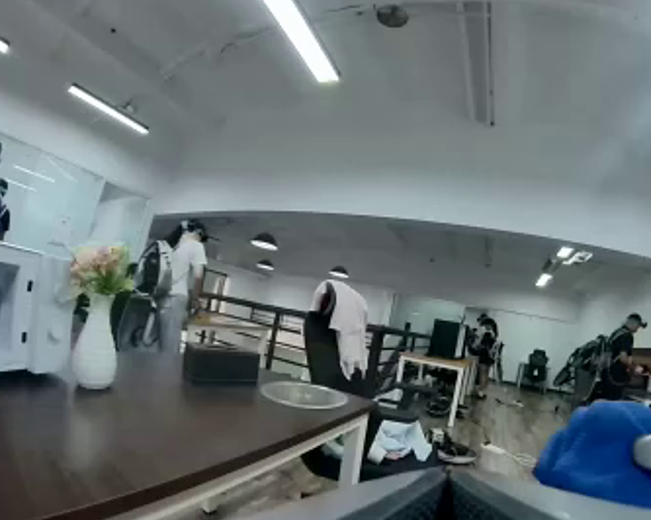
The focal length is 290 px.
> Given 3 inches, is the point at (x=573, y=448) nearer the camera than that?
no
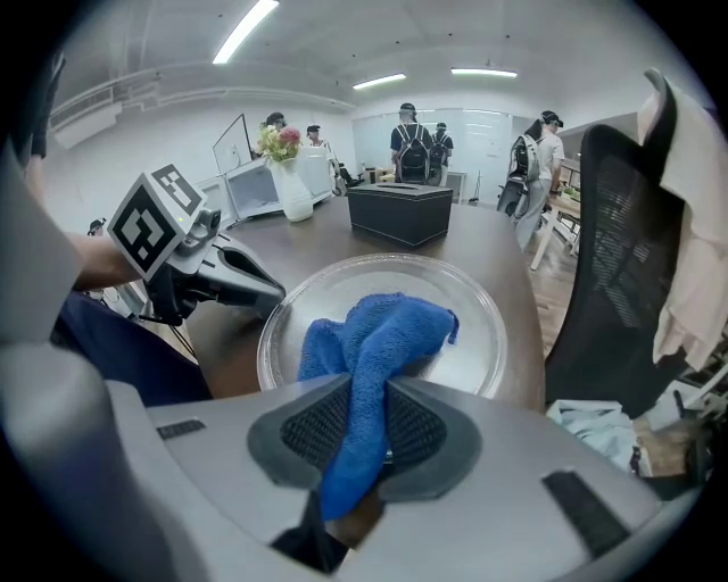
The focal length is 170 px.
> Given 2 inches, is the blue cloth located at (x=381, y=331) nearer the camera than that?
no
